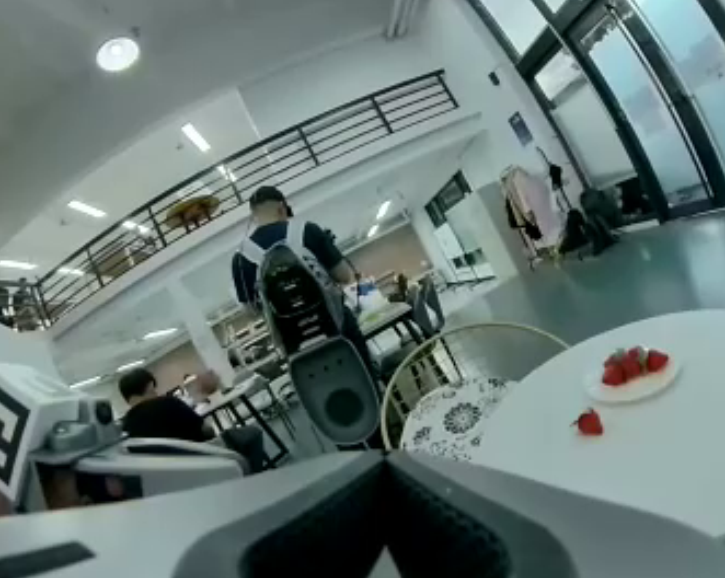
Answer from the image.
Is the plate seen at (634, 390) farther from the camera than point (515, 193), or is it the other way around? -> point (515, 193)
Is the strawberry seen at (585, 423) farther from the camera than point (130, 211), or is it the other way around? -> point (130, 211)
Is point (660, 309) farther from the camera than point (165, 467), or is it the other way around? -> point (660, 309)
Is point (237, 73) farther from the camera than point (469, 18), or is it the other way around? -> point (237, 73)
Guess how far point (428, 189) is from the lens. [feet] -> about 18.8 feet
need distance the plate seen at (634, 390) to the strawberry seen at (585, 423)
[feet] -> about 0.3 feet
